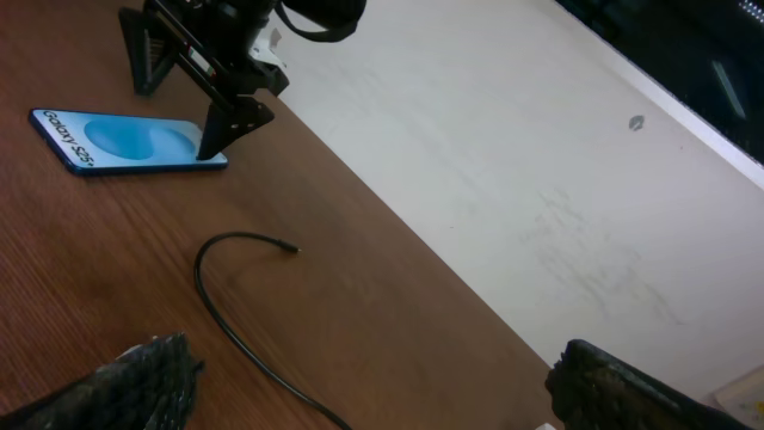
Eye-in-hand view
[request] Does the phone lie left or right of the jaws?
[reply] Left, no doubt.
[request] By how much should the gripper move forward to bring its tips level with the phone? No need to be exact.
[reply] Looks like 256 mm.
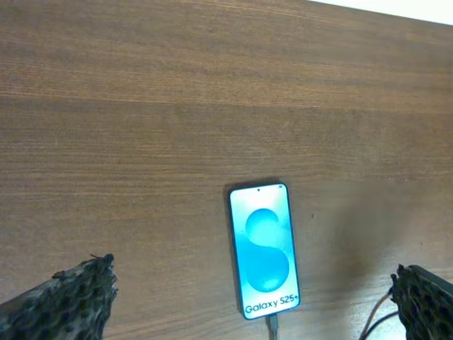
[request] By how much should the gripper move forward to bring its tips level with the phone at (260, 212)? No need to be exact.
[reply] Looks like 241 mm.
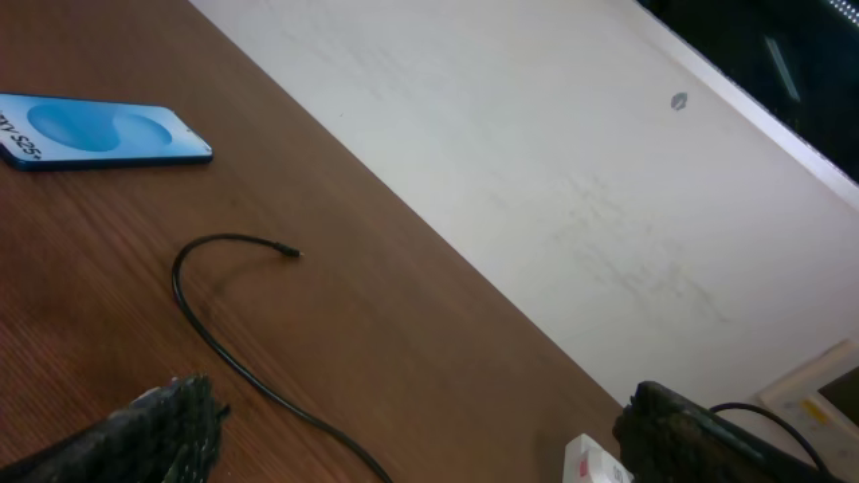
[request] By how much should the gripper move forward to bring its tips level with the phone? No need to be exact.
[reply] Looks like 247 mm.
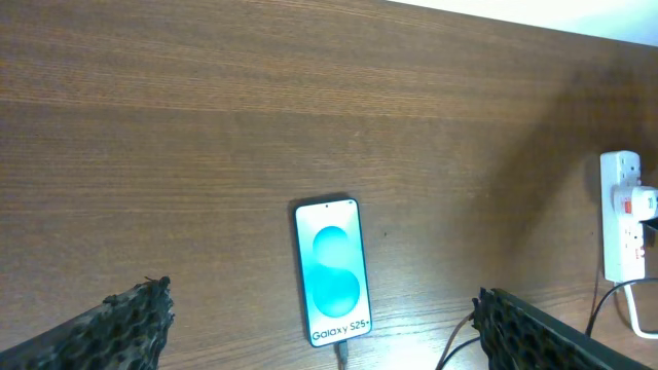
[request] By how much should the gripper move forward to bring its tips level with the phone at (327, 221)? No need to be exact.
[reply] Looks like 246 mm.
